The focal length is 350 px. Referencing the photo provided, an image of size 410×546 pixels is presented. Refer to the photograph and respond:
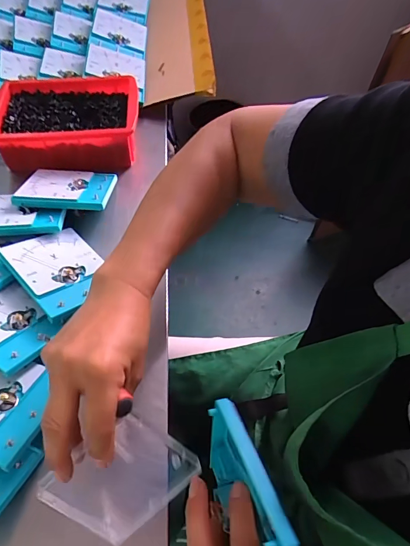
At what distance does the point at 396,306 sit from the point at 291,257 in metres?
1.165

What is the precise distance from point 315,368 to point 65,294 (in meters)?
0.254

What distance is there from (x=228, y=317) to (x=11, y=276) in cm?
95.5

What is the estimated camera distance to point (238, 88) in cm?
152.4

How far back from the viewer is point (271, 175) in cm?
31.2

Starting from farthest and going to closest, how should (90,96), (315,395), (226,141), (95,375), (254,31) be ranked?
(254,31), (90,96), (226,141), (315,395), (95,375)

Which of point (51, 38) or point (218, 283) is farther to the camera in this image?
point (218, 283)

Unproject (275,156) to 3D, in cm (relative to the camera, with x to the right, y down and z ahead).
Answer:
(5.6, -9.4, 31.1)

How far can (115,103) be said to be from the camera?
0.544m

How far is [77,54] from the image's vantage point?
625 millimetres

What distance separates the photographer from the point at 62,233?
41.3 centimetres

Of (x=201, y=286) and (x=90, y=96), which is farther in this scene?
(x=201, y=286)

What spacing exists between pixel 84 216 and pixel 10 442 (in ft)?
0.968

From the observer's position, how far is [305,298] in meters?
1.295

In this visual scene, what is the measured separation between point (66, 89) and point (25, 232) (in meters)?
0.261

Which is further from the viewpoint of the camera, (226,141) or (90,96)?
(90,96)

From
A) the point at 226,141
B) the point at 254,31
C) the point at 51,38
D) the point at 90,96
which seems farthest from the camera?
the point at 254,31

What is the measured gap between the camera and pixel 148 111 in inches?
23.35

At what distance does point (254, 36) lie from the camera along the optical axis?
1.274 m

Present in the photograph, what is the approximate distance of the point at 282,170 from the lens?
0.309 m

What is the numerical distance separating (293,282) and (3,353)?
1171 millimetres

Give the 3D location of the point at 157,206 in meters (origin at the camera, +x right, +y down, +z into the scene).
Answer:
(-0.042, -0.055, 0.311)

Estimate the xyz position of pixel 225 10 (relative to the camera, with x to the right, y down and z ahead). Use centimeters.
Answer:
(4.5, -70.5, 106.1)
